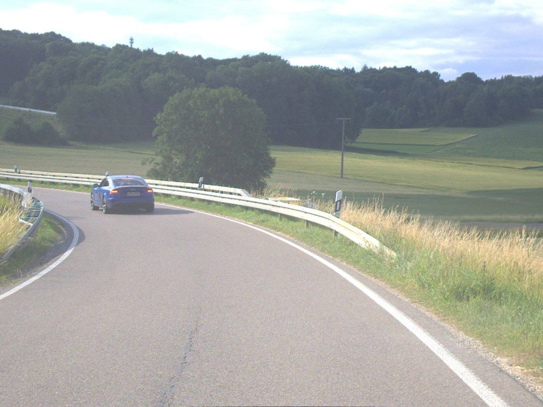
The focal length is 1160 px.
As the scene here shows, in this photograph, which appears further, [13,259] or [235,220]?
[235,220]

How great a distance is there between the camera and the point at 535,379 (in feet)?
29.0

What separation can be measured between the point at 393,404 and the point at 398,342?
2946mm

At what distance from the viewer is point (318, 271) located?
18708mm

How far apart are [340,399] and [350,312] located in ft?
17.0

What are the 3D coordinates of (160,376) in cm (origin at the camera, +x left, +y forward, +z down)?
(87, 910, 135)

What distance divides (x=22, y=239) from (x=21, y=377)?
44.9ft

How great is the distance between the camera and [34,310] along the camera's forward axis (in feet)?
46.3

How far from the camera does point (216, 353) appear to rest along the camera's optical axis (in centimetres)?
1023

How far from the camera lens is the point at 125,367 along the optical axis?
31.3 ft

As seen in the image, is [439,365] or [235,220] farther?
[235,220]

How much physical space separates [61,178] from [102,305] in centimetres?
5678

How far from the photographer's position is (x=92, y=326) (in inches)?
483

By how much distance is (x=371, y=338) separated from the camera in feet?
36.4

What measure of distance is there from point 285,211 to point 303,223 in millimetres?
5383

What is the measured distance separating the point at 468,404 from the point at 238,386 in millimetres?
1734

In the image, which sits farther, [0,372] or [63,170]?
[63,170]

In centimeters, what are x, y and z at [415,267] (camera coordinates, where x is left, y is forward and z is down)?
(-210, 1689, 92)

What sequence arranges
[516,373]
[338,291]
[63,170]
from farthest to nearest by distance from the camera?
[63,170] → [338,291] → [516,373]

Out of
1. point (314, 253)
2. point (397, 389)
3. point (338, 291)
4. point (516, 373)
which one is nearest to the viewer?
point (397, 389)

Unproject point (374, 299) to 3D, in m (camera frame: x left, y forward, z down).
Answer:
(-1.29, 14.65, 1.20)

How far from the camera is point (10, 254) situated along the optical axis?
20557 mm

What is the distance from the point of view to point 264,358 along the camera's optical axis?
395 inches
